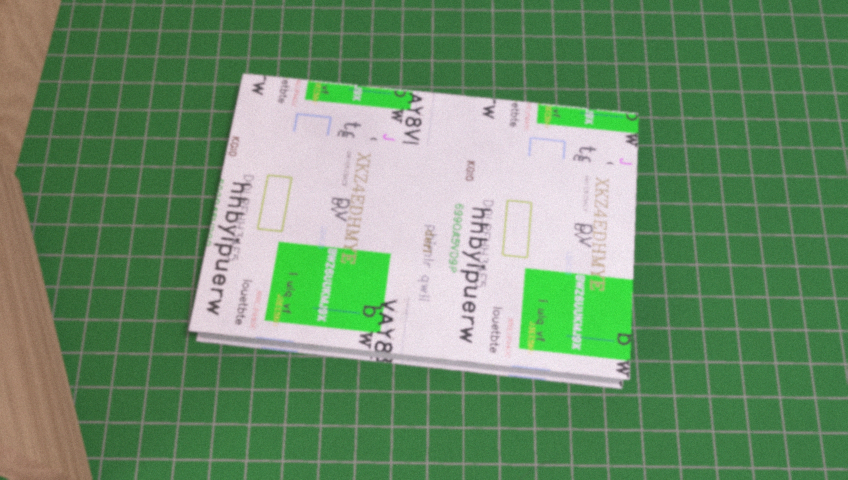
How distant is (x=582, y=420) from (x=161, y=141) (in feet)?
0.789

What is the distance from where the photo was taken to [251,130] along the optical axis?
0.467 meters

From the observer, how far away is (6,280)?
1.293 ft

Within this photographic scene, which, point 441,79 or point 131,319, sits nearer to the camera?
point 131,319

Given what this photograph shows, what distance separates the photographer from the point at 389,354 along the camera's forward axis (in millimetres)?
435

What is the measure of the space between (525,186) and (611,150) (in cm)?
4.5

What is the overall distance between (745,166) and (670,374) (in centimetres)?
11.3

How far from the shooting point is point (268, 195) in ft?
1.490

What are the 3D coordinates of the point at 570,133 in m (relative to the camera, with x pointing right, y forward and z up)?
(0.069, 0.467, 0.050)

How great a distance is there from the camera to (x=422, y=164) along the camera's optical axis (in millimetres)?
461

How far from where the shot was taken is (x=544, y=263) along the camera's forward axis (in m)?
0.442

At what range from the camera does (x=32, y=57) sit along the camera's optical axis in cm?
48.6

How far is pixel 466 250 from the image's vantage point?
44.4 centimetres

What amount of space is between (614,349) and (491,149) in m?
0.109

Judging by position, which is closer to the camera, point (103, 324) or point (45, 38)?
point (103, 324)

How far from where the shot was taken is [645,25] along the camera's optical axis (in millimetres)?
511

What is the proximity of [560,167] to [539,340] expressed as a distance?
8.5cm

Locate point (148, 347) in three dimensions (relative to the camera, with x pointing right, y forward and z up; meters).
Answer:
(-0.124, 0.444, -0.048)

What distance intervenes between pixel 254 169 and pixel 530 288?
0.139 m

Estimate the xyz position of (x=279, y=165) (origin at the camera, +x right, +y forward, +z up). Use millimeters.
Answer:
(-67, 460, 35)
